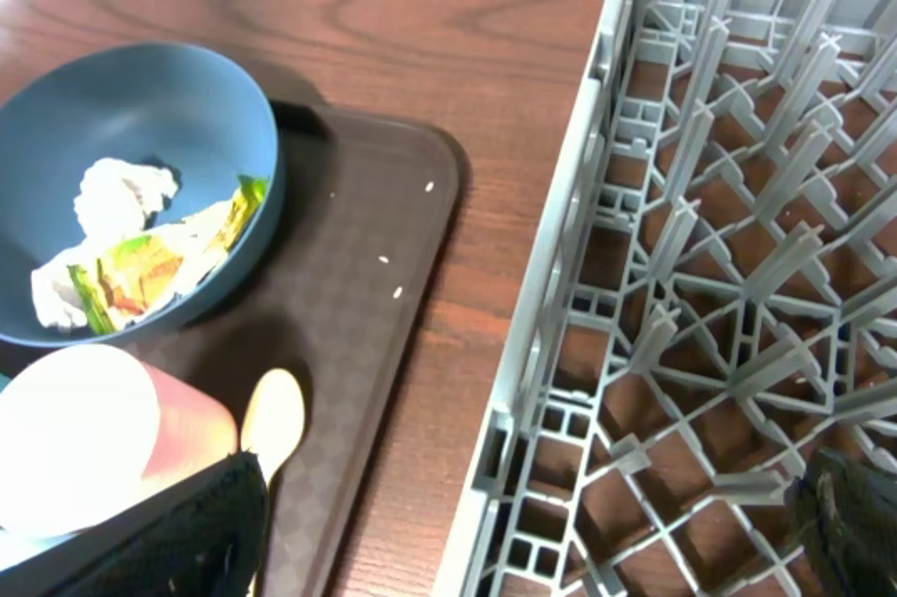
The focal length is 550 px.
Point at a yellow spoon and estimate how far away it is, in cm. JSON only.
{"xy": [266, 417], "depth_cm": 29.6}
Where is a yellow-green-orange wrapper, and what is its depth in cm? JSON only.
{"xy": [151, 261], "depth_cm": 31.6}
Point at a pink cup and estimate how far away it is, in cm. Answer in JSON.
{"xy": [76, 438], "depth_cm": 22.2}
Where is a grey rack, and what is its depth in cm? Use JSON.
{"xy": [795, 251], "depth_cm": 23.5}
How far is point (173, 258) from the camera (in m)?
0.318
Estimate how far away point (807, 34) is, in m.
0.335
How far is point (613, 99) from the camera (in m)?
0.329
